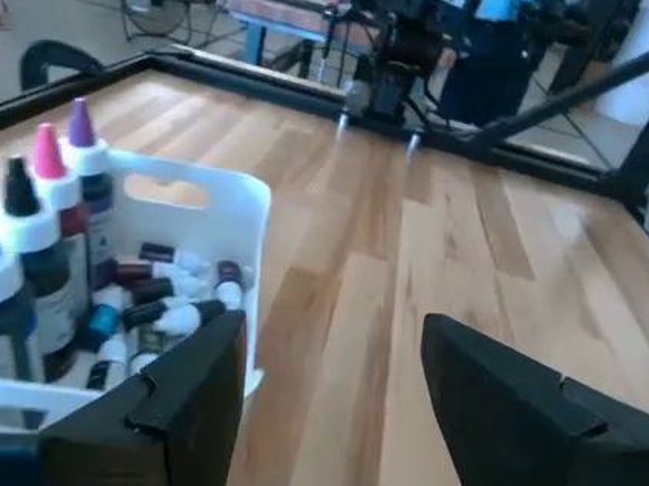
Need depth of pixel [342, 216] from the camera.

roughly 503 millimetres

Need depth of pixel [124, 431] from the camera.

roughly 56 millimetres

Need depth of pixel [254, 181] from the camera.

roughly 329 millimetres

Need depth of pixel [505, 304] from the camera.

roughly 435 millimetres

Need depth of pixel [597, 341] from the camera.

roughly 419 millimetres

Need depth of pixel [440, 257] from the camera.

roughly 476 millimetres

